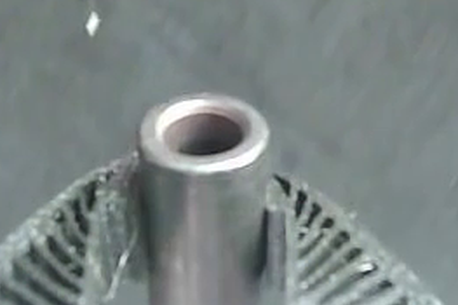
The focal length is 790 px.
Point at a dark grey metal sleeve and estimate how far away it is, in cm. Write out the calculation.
Pixel: (202, 250)
Opposite edges: (141, 222), (267, 222)
Apparent size = 267 − 141 = 126 px
Real size ≈ 1.9 cm
Distance = focal length × real size ÷ apparent size = 790 × 1.9 ÷ 126 = 11.9 cm
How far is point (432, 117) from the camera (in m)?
0.262
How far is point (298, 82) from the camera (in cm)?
25.1
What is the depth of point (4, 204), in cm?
22.3
